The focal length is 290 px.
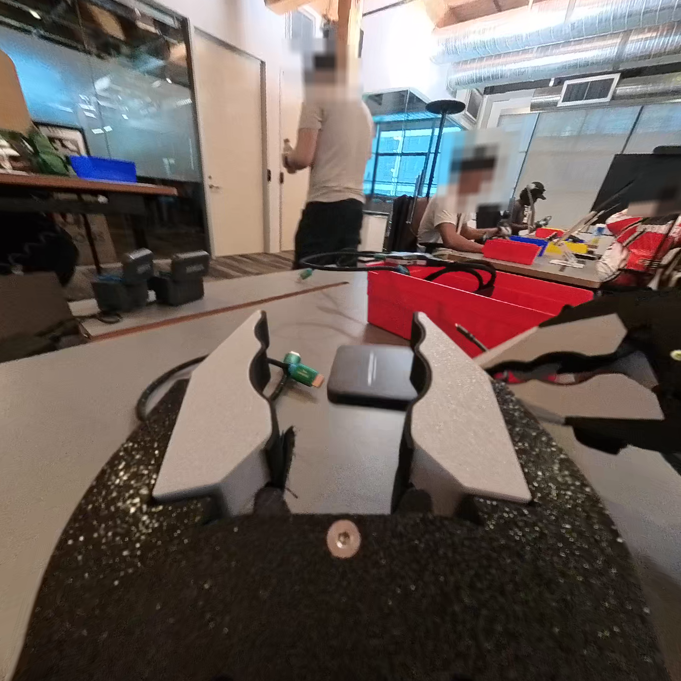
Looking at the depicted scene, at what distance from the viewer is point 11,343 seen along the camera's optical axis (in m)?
0.354

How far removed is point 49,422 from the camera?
0.242 m

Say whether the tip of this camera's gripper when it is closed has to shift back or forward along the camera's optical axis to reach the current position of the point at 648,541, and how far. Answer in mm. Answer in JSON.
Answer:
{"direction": "forward", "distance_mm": 47}

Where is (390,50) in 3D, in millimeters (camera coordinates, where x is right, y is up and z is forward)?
(701, 4045, 3991)

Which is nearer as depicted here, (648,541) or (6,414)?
(648,541)

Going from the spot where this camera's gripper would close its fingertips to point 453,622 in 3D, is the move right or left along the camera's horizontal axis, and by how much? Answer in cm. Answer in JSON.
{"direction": "right", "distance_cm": 1.6}

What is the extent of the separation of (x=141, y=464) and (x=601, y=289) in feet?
9.182

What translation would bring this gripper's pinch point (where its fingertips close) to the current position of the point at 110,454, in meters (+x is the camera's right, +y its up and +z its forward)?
(-0.178, -0.103, 0.068)

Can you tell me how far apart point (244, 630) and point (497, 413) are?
0.071 m

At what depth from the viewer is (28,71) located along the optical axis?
2349mm

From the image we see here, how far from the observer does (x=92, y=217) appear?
3000mm

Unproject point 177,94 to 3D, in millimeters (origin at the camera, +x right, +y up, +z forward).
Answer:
(-1799, 2713, 3146)

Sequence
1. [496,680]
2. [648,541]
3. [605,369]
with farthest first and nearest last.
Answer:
1. [648,541]
2. [605,369]
3. [496,680]

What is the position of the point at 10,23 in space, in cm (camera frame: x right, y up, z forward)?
(-255.7, 245.8, 221.6)

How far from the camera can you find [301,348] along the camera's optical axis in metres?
0.405

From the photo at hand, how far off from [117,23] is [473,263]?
13.849ft

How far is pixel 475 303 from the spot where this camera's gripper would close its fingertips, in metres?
0.269

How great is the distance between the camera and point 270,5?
3.406 meters

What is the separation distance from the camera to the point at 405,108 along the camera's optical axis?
14.995 ft

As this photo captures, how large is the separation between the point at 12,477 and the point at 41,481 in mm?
20

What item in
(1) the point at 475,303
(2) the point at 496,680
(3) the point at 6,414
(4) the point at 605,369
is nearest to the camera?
(2) the point at 496,680

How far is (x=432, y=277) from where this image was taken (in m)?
0.484

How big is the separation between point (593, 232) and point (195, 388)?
165.53 inches

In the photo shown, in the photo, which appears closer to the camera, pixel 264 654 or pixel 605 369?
pixel 264 654

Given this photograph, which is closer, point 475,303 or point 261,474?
point 261,474

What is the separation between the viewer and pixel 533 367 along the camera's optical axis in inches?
7.30

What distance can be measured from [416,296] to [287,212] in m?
4.878
